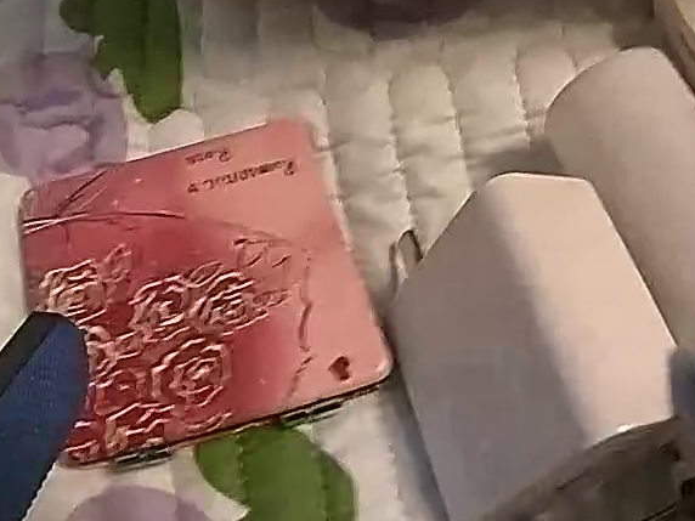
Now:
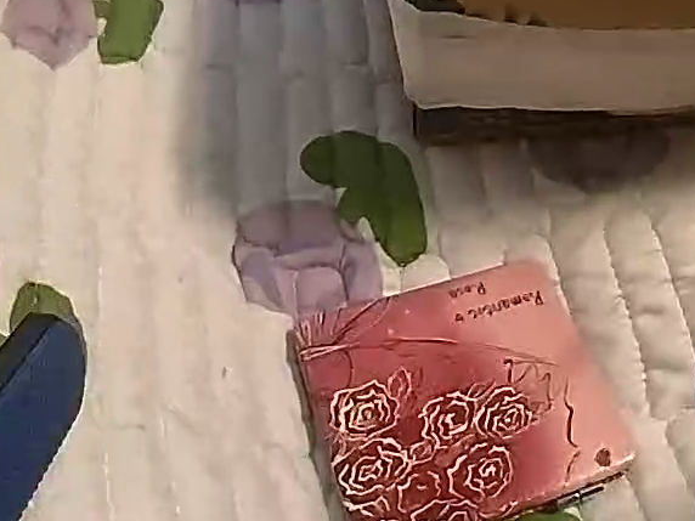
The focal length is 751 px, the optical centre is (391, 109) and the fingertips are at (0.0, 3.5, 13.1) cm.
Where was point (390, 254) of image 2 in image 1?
[141, 110]
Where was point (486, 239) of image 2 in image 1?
[249, 94]
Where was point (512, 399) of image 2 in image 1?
[239, 287]
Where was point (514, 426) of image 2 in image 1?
[236, 321]
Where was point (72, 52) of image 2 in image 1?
out of view
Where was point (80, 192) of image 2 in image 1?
out of view
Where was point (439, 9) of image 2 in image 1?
out of view
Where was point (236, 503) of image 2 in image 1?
out of view
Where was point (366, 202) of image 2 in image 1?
[122, 51]
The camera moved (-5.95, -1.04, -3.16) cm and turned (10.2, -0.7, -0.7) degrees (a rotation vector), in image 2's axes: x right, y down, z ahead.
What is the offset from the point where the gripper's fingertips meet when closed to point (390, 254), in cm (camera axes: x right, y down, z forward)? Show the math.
In image 1: (141, 110)
Lens distortion: small
Corrected for the turn = (141, 110) rotated by (-10.2, 0.7, 0.7) degrees = (146, 242)
Shift in x = 146 - 390 = -244 px
Pixels from centre = 146 - 391 = -245 px
Depth = (focal length * move right - pixels from centre * move ahead) / shift = (751 * (-5.95) - (-245) * (-3.16)) / (-244) = (-4468.45 - 774.2) / (-244) = -5242.65 / (-244) = 21.5 cm
Right of the camera = (x - centre x) * depth / focal length = (390 - 391) * 21.5 / 751 = 0.0 cm
Down from the camera = (y - centre y) * depth / focal length = (254 - 109) * 21.5 / 751 = 4.2 cm
From the fingertips = (right, down, depth) - fingertips = (0.0, 4.2, 21.5) - (0.0, 3.5, 13.1) = (0.0, 0.7, 8.4) cm
Between the fingers? no
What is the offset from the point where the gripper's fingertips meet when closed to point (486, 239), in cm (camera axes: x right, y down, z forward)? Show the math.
In image 1: (249, 94)
Lens distortion: small
Corrected for the turn = (249, 94) rotated by (-10.2, 0.7, 0.7) degrees = (256, 227)
Shift in x = 256 - 486 = -230 px
Pixels from centre = 256 - 391 = -135 px
Depth = (focal length * move right - pixels from centre * move ahead) / shift = (751 * (-5.95) - (-135) * (-3.16)) / (-230) = (-4468.45 - 426.6) / (-230) = -4895.05 / (-230) = 21.3 cm
Right of the camera = (x - centre x) * depth / focal length = (486 - 391) * 21.3 / 751 = 2.7 cm
Down from the camera = (y - centre y) * depth / focal length = (239 - 109) * 21.3 / 751 = 3.7 cm
From the fingertips = (right, down, depth) - fingertips = (2.7, 3.7, 21.3) - (0.0, 3.5, 13.1) = (2.7, 0.2, 8.2) cm
Between the fingers? no
